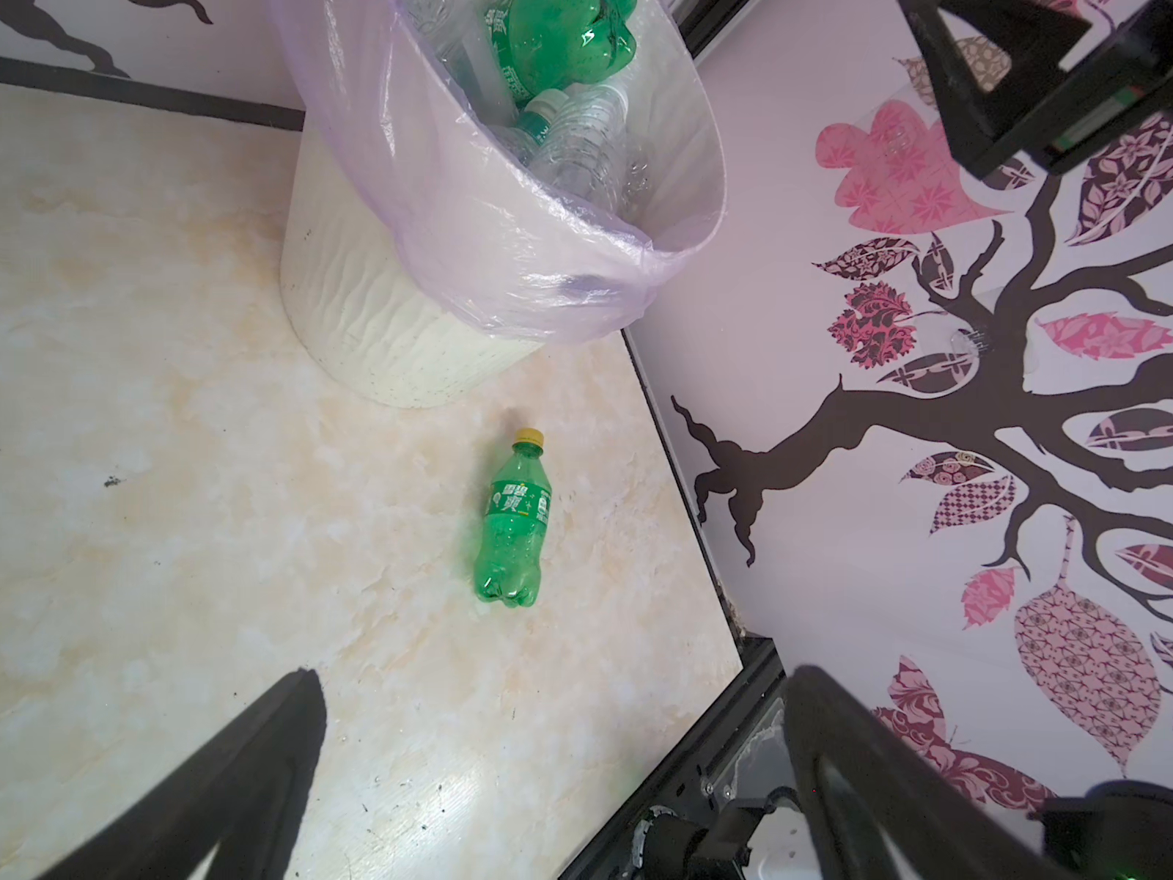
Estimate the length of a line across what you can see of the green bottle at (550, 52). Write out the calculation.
Physical span ≈ 9.5 cm
Endpoints: (495, 52), (634, 52)
Span in pixels = 634 - 495 = 139 px
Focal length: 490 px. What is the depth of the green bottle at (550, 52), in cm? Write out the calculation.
Depth = focal length * physical span / span in pixels = 490 * 9.5 / 139 = 33.5 cm
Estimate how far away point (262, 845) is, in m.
0.08
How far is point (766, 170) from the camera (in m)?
0.59
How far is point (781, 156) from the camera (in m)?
0.58
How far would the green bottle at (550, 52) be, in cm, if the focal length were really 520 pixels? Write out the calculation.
Depth = focal length * physical span / span in pixels = 520 * 9.5 / 139 = 35.5 cm
